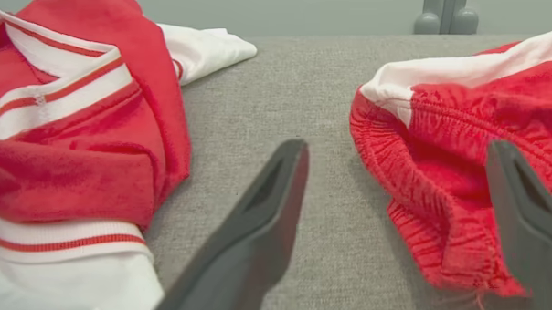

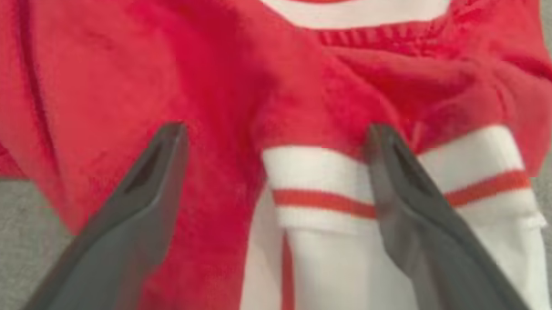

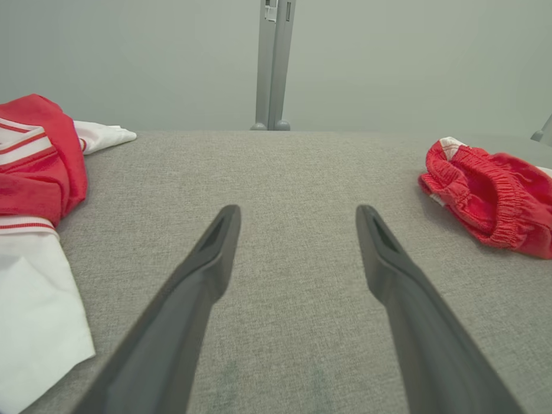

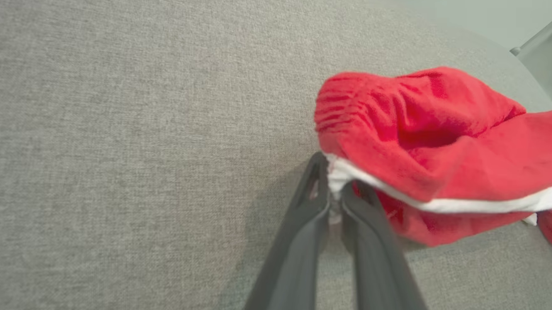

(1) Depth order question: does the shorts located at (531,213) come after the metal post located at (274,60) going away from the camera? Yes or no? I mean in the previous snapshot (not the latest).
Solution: no
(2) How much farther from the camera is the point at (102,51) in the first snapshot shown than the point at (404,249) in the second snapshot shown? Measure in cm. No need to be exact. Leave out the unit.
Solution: 17
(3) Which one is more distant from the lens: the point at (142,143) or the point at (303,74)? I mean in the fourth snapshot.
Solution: point at (303,74)
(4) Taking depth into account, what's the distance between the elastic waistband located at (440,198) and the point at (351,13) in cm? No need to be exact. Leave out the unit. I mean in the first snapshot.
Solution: 54
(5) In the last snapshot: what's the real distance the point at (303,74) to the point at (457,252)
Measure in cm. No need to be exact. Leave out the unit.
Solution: 17
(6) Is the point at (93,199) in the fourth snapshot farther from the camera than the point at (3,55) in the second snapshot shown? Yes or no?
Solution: yes
